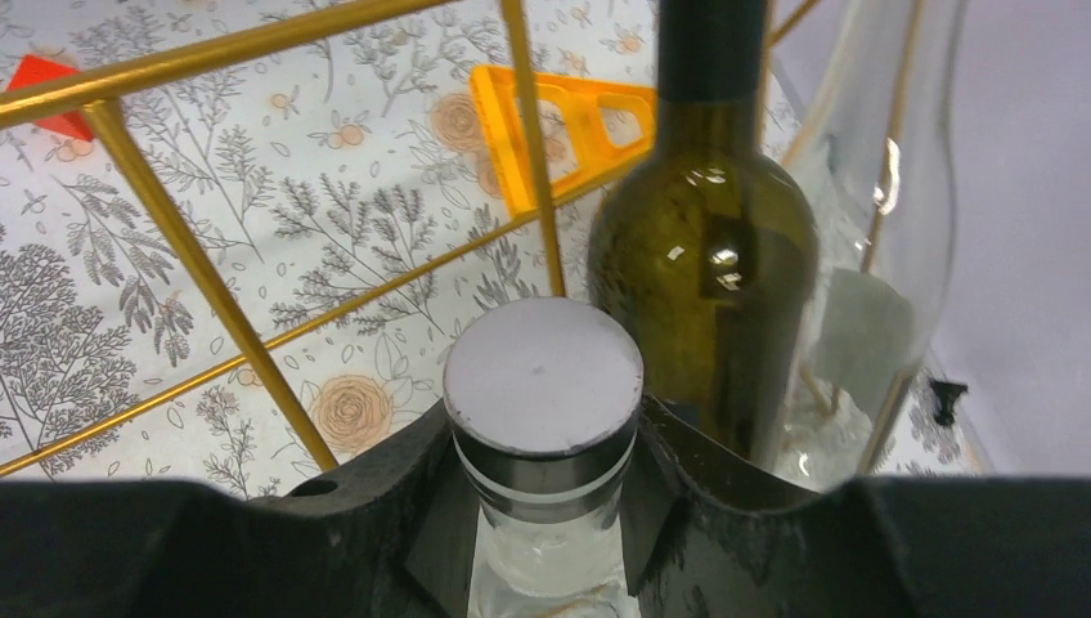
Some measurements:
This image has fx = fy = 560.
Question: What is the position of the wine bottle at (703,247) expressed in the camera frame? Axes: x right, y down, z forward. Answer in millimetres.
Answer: [43, -19, 157]

